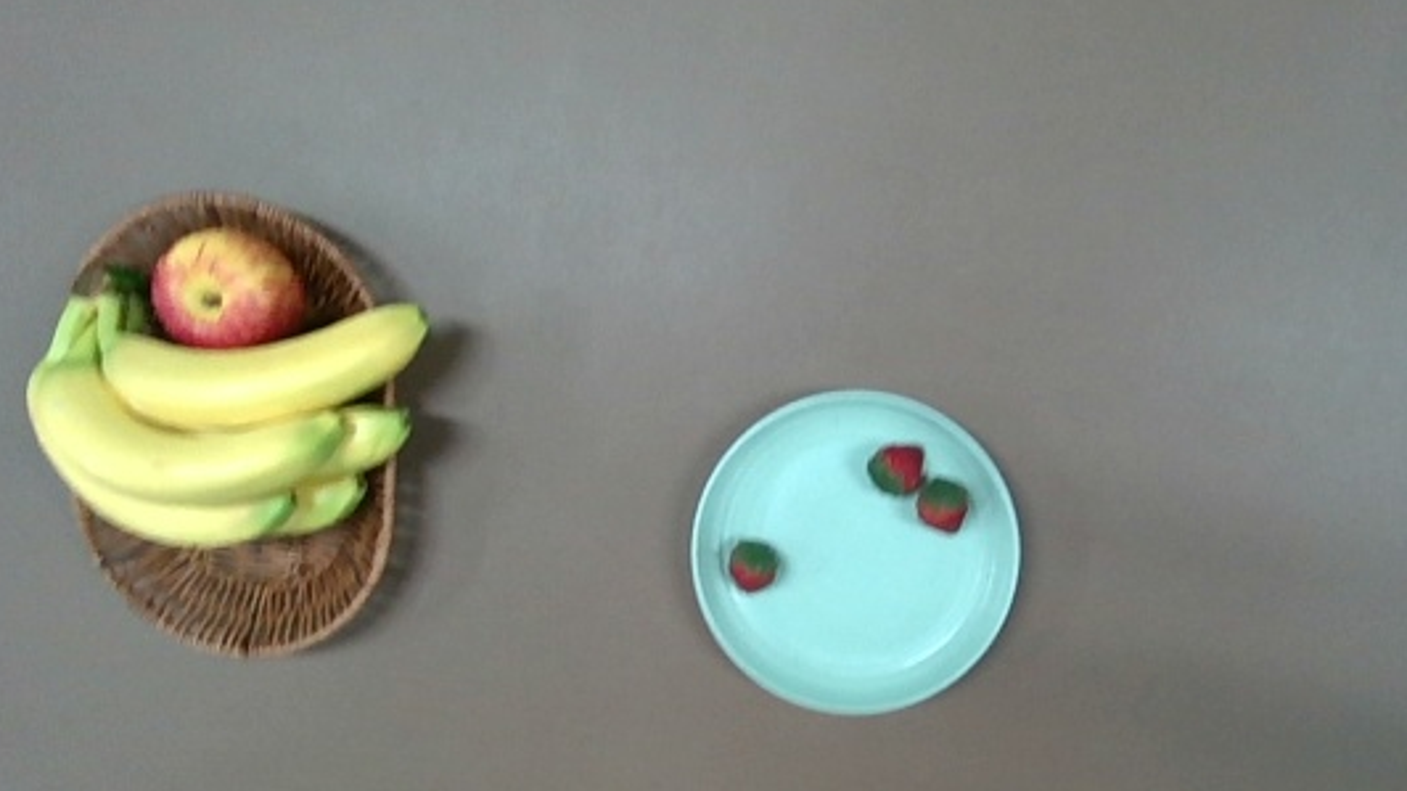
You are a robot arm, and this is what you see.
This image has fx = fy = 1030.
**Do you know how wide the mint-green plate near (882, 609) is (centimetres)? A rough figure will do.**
20 cm

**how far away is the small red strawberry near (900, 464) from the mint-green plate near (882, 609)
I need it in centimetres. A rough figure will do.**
10 cm

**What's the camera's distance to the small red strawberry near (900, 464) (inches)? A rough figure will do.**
24 in

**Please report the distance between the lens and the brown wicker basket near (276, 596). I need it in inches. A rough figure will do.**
26 in

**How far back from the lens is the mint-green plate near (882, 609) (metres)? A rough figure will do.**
0.65 m

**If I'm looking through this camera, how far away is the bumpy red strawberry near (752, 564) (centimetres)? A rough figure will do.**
63 cm

